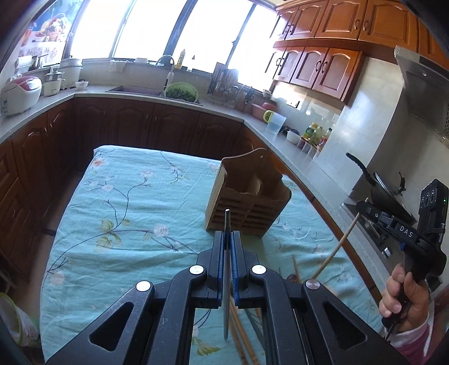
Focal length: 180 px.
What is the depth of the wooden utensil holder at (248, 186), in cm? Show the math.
Physical size ≈ 19.5 cm
Edge pixels: (244, 233), (255, 149)
Size in pixels = √((255 − 244)² + (233 − 149)²) = 85 px
Depth = focal length × physical size ÷ size in pixels = 180 × 19.5 ÷ 85 = 41.3 cm
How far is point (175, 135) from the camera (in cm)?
131.3
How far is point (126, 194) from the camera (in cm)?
37.6
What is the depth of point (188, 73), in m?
1.447
